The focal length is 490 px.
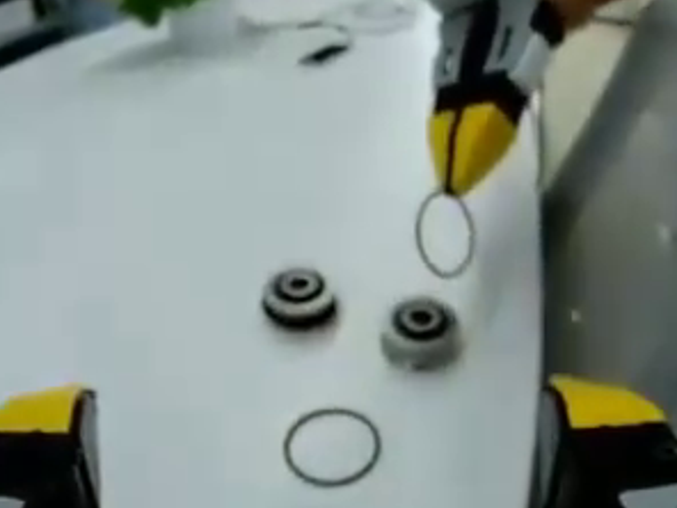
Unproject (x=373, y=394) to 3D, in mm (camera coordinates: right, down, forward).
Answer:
(18, 72, 240)

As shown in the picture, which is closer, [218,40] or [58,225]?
[58,225]

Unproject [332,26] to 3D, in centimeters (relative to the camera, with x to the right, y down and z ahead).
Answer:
(-0.9, -48.3, 95.9)

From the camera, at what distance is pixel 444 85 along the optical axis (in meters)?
0.268

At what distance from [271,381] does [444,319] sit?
9.6 centimetres

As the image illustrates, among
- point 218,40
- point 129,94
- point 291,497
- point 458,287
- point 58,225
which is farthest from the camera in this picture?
point 218,40

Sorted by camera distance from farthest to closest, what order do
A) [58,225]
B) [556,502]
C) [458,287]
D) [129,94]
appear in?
[129,94], [58,225], [458,287], [556,502]

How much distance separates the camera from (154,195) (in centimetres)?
40.5

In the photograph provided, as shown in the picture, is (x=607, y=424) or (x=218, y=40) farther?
(x=218, y=40)

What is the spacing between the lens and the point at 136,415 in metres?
0.227

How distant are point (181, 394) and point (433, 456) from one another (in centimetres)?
12.9

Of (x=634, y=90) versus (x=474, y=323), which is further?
(x=634, y=90)

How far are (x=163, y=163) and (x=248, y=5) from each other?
3.460 ft

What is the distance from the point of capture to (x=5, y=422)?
3.21 inches

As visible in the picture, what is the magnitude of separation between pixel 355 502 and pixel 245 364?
0.325ft

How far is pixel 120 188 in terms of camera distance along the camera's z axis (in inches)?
16.40

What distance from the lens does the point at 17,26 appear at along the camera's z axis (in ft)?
6.478

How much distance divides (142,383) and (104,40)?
1134 mm

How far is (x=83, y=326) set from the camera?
276 mm

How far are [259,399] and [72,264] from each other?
19.2 cm

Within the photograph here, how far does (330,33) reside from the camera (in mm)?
920

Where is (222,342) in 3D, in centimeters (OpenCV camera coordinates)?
(-6.5, 5.2, 27.1)

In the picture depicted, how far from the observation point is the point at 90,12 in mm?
1344
